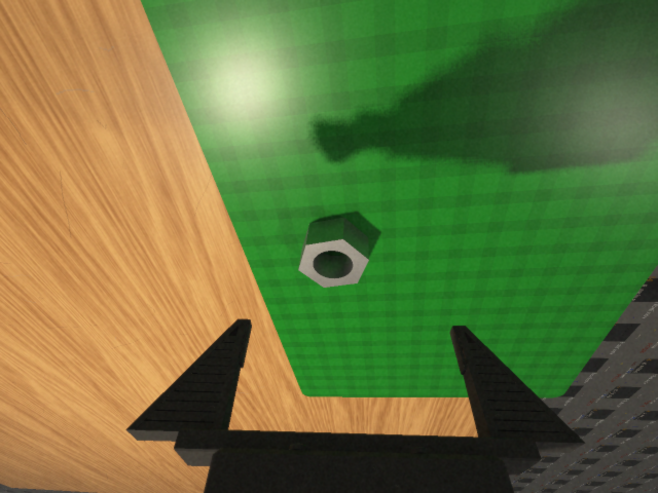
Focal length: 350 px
The picture puts the nut at pixel column 334, row 265 at a depth of twenty-three centimetres.
Pixel column 508, row 269 appears at a camera distance of twenty-three centimetres.
The z-distance from the camera to pixel column 58, row 111 is eighteen centimetres.
In camera coordinates, pixel column 67, row 137 has a depth of nineteen centimetres.
In the comparison between pixel column 23, row 293 and pixel column 314, row 240, the closer to the camera is pixel column 314, row 240.
Pixel column 441, row 249 lies at roughly twenty-two centimetres from the camera.
